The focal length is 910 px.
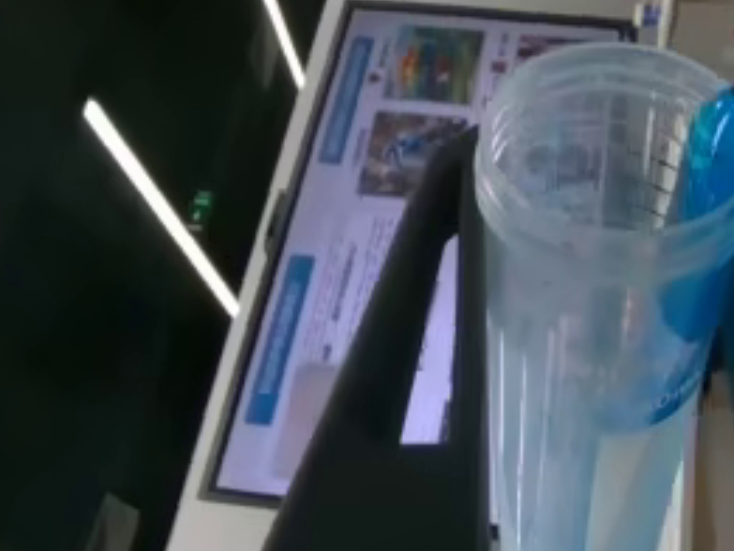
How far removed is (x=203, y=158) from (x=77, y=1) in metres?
1.005

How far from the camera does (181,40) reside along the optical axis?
14.910 feet

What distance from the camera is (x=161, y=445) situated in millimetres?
4658

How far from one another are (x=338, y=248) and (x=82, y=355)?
161.0cm

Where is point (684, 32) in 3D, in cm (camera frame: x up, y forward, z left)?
(103.4, 364.5, -134.9)

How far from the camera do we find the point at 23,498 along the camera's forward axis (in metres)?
4.095

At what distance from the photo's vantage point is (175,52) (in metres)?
4.518

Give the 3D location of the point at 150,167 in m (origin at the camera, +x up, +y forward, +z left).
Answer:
(0.520, 4.473, 0.995)

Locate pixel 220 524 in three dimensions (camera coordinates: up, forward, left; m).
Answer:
(-0.823, 3.231, 0.467)

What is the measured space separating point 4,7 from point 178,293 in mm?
1543

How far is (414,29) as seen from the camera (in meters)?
3.472

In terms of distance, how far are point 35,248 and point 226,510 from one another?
1.475m

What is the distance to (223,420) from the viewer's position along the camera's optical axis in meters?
3.086

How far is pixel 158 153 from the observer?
4498 millimetres

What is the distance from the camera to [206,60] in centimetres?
469.8

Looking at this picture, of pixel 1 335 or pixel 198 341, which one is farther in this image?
pixel 198 341

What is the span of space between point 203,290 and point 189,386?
47.7 cm

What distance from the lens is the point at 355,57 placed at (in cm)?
349.0

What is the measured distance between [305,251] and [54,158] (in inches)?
55.70
